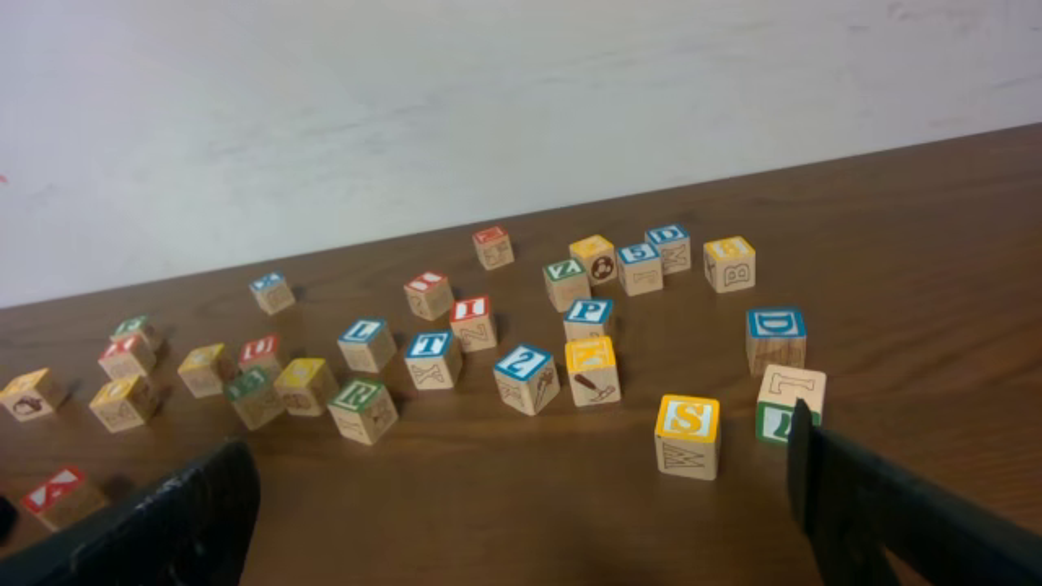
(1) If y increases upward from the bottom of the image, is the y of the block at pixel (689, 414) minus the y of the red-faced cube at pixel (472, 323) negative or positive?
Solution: negative
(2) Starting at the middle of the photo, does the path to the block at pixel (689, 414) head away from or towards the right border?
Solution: towards
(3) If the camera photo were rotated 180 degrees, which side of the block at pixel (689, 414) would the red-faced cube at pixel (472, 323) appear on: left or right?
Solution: right
